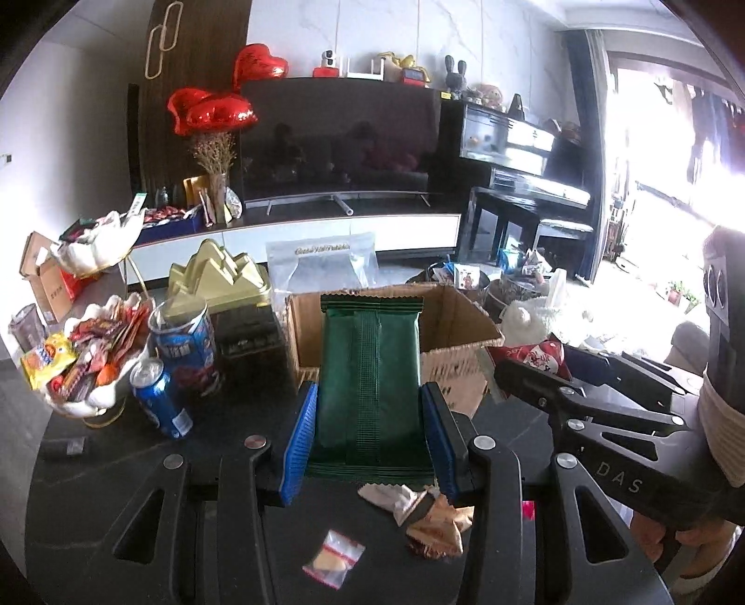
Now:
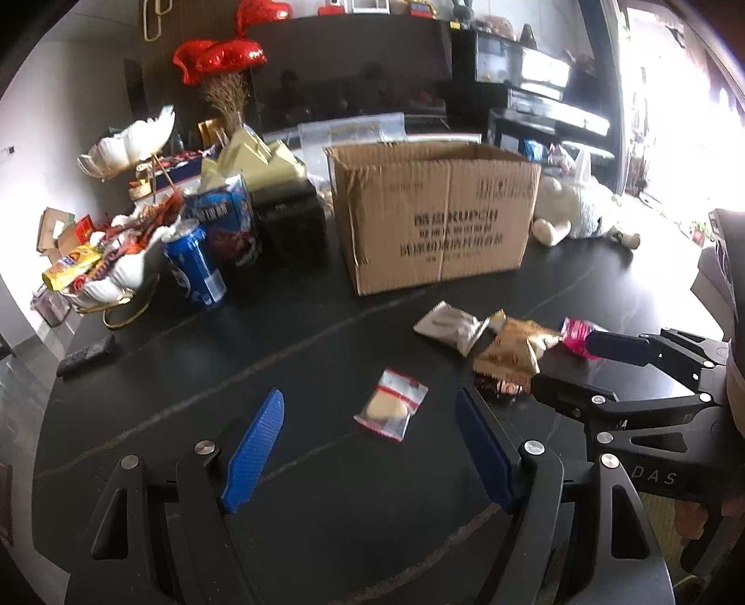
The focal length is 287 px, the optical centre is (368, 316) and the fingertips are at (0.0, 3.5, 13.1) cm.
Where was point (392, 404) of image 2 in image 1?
[333, 561]
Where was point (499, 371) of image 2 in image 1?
[427, 539]
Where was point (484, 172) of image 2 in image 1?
[439, 360]
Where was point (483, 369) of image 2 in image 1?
[414, 535]
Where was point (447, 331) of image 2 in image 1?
[386, 501]
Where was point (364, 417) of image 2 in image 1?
[310, 567]
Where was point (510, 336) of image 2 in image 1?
[440, 513]
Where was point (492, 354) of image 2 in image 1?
[422, 527]
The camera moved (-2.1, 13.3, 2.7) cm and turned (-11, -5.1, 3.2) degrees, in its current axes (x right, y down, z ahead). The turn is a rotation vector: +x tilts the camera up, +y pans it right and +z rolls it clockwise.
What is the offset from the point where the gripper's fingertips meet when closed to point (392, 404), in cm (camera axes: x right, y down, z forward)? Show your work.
Match in image 1: (333, 561)
Lens distortion: too large to triangulate
Depth by eye ≈ 23.1 cm
Right of the camera ≈ 2.0 cm
Down from the camera ≈ 7.3 cm
Offset = (right, down, depth) - fingertips = (2.0, 7.3, 23.1) - (0.0, 3.5, 13.1) = (2.0, 3.8, 10.0) cm
Would the fingertips close on that exact spot? no
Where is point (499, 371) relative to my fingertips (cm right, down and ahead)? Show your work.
Match in image 1: (427, 539)
Lens distortion: too large to triangulate
Depth by eye ≈ 23.4 cm
Right of the camera ≈ 11.7 cm
Down from the camera ≈ 4.9 cm
Offset = (right, down, depth) - fingertips = (11.7, 4.9, 23.4) - (0.0, 3.5, 13.1) = (11.7, 1.4, 10.3) cm
Would the fingertips close on that exact spot? no
